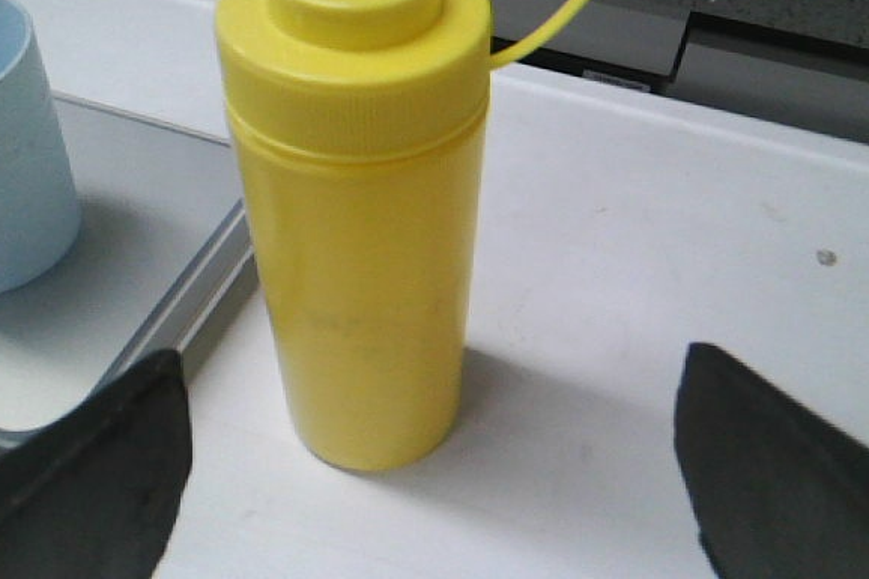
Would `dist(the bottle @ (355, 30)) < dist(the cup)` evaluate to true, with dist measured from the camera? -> yes
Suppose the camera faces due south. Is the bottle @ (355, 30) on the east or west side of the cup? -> west
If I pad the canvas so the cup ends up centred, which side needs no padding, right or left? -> right
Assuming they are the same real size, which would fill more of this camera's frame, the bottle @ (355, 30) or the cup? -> the bottle
